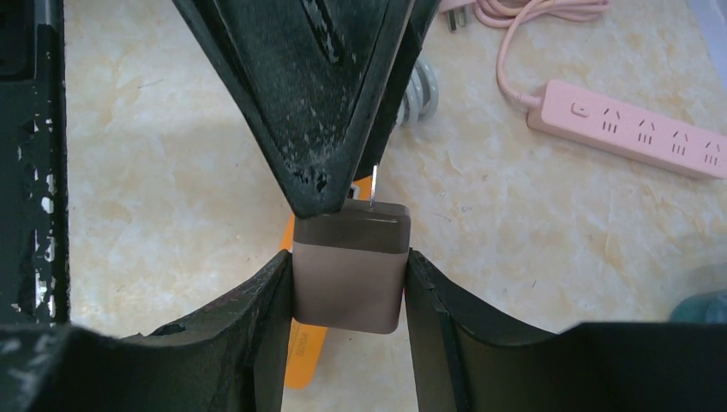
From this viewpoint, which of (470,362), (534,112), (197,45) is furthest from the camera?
(534,112)

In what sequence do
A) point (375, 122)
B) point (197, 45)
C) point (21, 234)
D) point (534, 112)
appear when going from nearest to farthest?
point (375, 122) → point (21, 234) → point (197, 45) → point (534, 112)

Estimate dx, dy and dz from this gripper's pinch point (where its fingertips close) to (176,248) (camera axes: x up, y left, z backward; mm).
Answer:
(-9, 134, -123)

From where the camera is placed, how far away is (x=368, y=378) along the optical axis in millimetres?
281

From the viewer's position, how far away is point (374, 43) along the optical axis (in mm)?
75

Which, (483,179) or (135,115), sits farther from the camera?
(483,179)

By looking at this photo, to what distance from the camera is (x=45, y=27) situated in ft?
0.94

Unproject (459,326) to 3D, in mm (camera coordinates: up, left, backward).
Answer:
(-24, -20, -76)

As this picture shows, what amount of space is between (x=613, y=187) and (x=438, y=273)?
0.35m

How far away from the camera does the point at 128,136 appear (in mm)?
283

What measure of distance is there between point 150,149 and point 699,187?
553 millimetres

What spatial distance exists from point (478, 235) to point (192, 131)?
0.26 meters

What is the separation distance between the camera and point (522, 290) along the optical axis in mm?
327

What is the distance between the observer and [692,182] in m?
0.41

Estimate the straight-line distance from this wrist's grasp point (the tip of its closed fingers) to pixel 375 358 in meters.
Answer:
0.17

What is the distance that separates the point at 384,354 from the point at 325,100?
0.25 meters

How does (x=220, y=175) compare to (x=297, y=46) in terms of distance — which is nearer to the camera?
(x=297, y=46)

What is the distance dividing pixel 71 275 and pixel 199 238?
0.280 feet

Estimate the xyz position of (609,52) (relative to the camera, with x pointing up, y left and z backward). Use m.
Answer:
(0.180, -0.285, -0.424)

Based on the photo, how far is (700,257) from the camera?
383 millimetres

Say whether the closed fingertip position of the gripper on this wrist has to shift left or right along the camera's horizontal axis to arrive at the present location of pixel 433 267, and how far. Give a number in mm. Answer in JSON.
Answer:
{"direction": "right", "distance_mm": 27}

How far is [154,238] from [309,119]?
239 millimetres

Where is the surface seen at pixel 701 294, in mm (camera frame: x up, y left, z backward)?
(-85, -334, -362)

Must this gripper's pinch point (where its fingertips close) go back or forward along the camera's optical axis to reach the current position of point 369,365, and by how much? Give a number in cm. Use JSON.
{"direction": "forward", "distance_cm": 13.4}

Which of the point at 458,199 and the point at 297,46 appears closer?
the point at 297,46

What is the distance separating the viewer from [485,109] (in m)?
0.36

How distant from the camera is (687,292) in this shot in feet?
1.21
